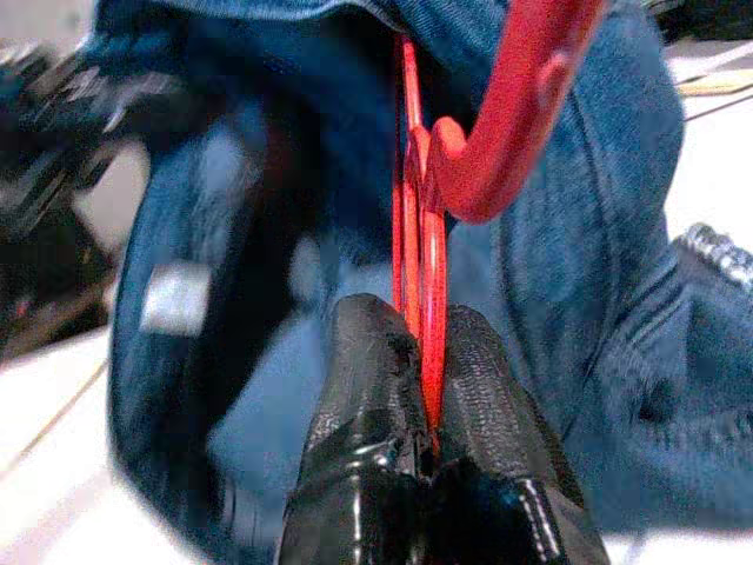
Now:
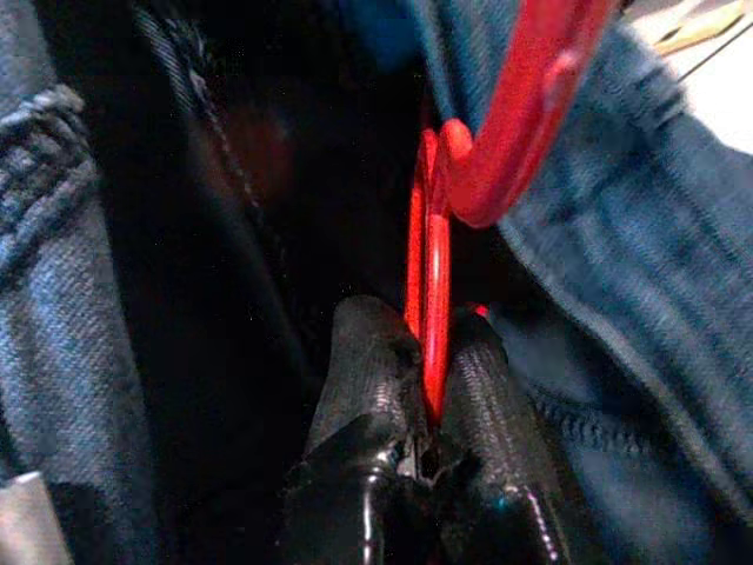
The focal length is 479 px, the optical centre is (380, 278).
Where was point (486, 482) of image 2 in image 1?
on the gripper
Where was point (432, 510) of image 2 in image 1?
on the gripper
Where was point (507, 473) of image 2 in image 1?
on the gripper
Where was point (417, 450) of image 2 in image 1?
on the gripper
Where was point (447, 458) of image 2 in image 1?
on the gripper
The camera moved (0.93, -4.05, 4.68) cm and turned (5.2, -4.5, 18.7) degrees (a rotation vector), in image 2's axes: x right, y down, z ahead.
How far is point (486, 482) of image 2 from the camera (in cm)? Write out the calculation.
In image 1: it moves with the camera, so can't triangulate
Depth ≈ 5.5 cm
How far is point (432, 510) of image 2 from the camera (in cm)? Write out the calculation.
In image 1: it moves with the camera, so can't triangulate
Depth ≈ 5.7 cm
